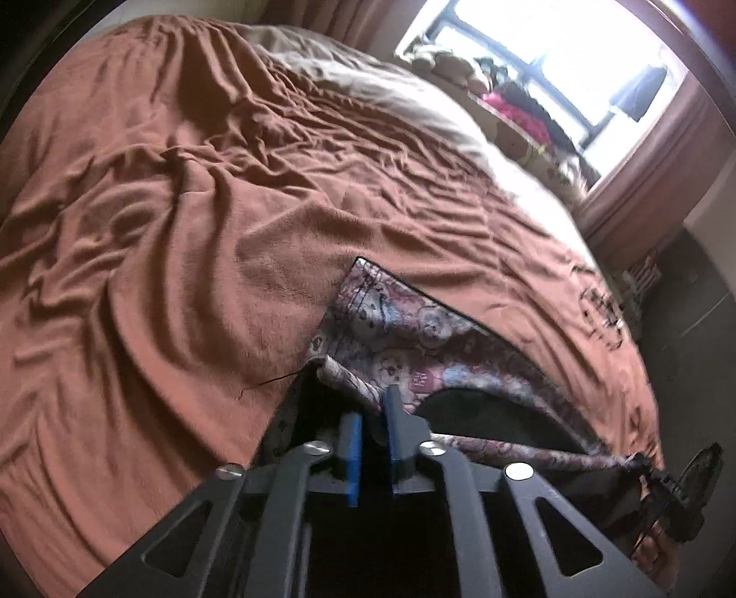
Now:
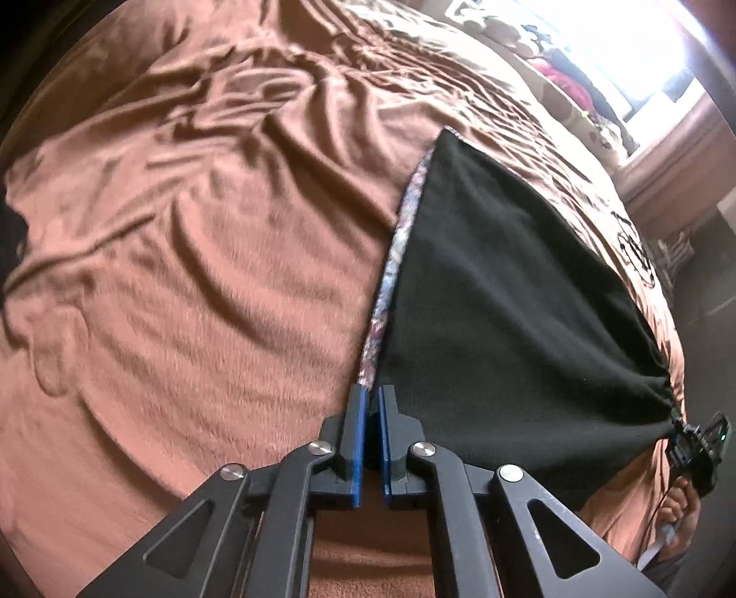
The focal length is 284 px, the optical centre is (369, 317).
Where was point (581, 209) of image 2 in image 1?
[534, 298]
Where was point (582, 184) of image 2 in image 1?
[537, 247]
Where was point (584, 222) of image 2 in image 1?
[535, 314]
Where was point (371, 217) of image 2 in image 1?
[206, 454]
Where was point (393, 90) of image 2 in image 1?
[284, 183]
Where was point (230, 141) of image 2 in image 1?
[75, 327]
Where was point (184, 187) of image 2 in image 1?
[39, 406]
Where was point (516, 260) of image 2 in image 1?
hidden
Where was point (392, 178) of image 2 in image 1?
[240, 373]
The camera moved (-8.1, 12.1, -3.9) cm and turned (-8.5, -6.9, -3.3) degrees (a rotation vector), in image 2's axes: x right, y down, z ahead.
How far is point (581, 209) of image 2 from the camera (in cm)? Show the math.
In image 1: (534, 298)
Lens distortion: too large to triangulate
Depth ≈ 35.4 cm
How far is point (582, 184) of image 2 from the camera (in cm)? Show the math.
In image 1: (537, 247)
Lens distortion: too large to triangulate
Depth ≈ 47.3 cm
